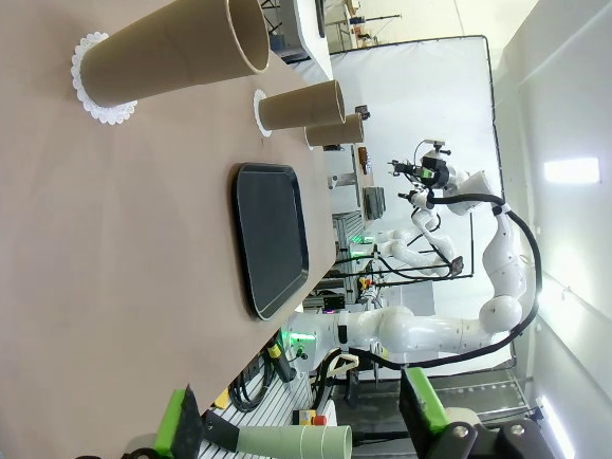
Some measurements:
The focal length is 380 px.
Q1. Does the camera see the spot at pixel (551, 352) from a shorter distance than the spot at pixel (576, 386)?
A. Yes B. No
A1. B

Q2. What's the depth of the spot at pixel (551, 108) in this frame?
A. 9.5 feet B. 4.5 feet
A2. A

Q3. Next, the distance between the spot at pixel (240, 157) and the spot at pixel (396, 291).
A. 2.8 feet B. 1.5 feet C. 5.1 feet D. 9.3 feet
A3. D

